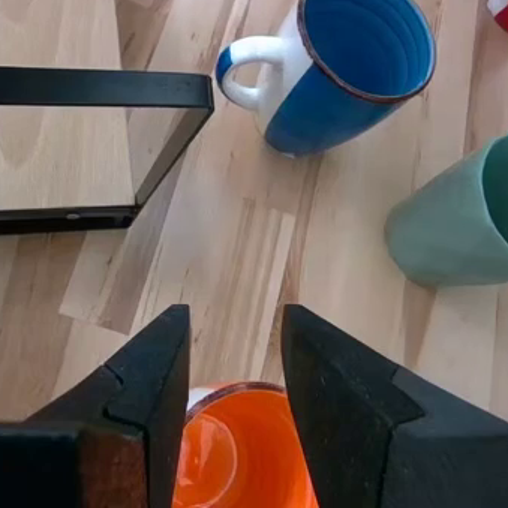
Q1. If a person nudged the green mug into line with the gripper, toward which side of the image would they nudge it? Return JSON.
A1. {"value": "left"}

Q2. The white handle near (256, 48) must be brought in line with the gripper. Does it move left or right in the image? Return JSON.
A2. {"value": "left"}

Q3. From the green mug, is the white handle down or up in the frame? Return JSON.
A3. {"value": "up"}

